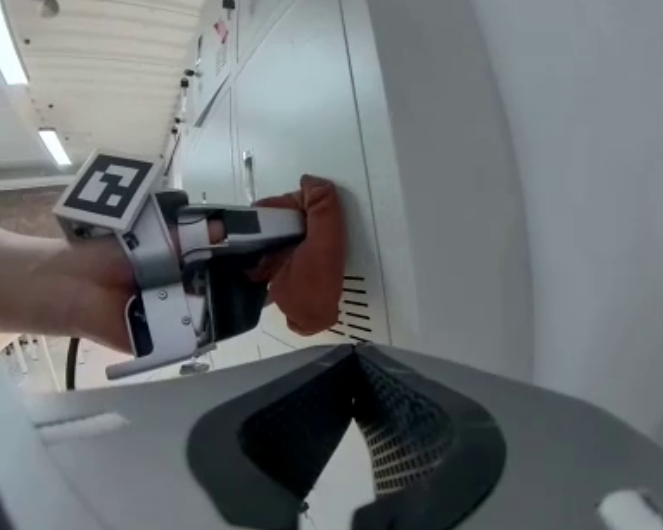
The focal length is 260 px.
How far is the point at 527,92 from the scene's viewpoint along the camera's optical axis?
316 mm

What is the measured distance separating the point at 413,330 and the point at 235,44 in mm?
537

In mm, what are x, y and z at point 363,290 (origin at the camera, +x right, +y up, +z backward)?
(27, -22, -221)

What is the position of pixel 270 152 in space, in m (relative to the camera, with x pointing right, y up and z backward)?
(-0.080, 0.140, -0.306)

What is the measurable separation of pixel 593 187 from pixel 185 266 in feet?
1.772

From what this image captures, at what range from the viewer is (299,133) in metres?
0.251

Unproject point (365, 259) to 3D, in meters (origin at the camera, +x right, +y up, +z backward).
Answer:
(0.028, 0.004, -0.212)

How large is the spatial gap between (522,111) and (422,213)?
0.377m

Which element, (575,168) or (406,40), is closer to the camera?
(406,40)

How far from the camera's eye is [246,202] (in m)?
0.386

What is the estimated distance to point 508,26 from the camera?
0.963 ft

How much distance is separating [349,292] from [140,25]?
2746 millimetres

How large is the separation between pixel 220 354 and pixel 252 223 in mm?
673

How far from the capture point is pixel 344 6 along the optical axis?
0.167 metres

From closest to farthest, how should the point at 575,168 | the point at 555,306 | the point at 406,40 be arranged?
1. the point at 406,40
2. the point at 575,168
3. the point at 555,306

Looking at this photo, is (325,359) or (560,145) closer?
(325,359)

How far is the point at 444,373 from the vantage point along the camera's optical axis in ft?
0.276

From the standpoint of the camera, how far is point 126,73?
186.7 cm

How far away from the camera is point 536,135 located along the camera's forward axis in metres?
0.330

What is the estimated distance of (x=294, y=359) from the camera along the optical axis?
9.8 centimetres

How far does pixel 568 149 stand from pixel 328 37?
1.361 ft

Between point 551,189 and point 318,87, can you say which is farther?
point 551,189

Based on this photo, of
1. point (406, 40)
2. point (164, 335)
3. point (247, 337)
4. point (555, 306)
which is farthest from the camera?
point (247, 337)
